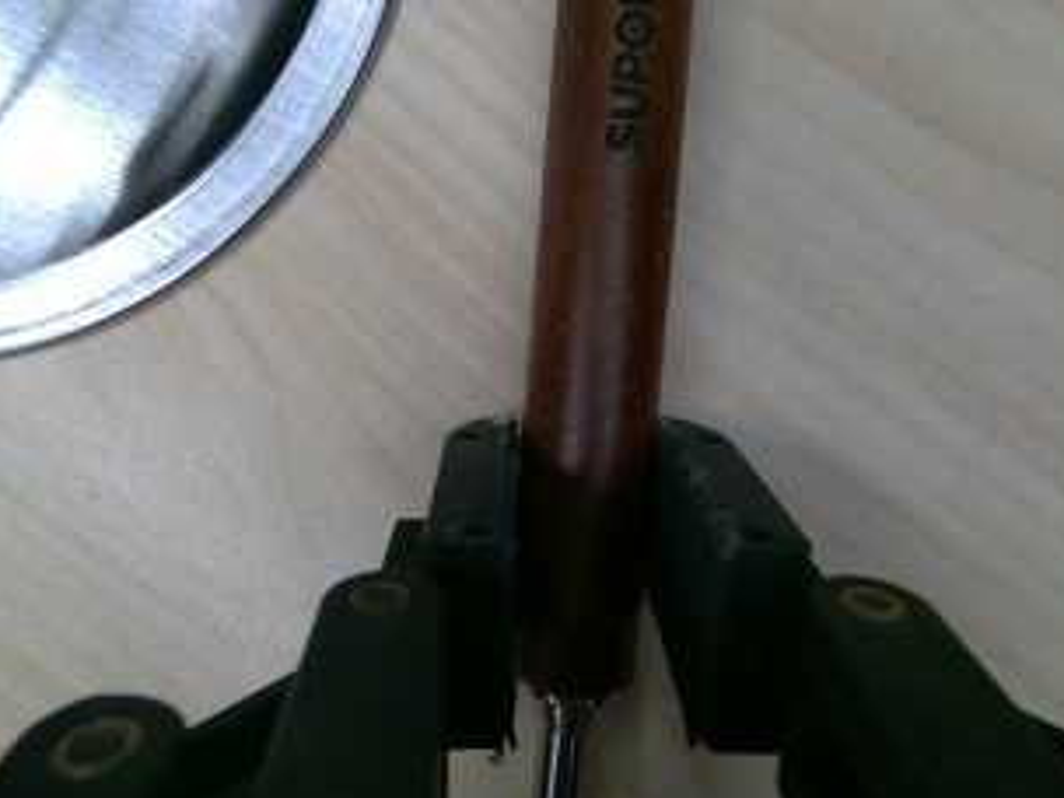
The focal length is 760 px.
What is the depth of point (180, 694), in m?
0.114
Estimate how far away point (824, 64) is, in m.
0.110
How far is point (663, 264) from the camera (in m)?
0.082
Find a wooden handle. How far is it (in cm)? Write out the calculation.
Position in the image: (614, 148)
Edge pixels: (533, 340), (659, 350)
Span in pixels = √((659 − 533)² + (350 − 340)²) = 126 px
True span ≈ 1.4 cm
Depth = focal length × true span ÷ span in pixels = 760 × 1.4 ÷ 126 = 8.4 cm
